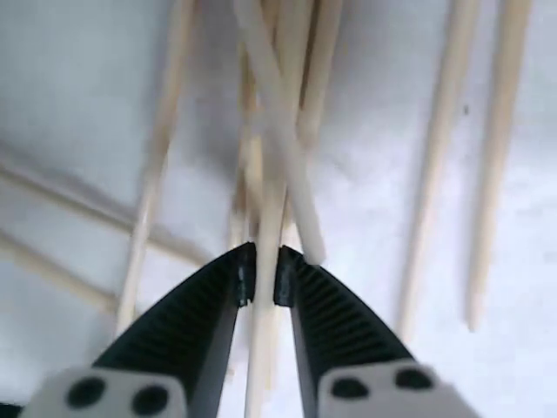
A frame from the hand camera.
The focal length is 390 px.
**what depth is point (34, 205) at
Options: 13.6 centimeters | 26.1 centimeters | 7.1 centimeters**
13.6 centimeters

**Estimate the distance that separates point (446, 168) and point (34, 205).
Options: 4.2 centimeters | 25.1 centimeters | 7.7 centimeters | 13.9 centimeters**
13.9 centimeters

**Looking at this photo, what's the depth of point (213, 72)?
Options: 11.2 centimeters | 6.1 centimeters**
11.2 centimeters

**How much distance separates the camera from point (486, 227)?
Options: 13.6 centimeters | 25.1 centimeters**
13.6 centimeters

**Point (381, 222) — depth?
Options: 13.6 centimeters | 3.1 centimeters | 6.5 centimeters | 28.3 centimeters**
13.6 centimeters

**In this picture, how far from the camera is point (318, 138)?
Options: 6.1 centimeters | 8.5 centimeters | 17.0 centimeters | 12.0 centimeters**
12.0 centimeters

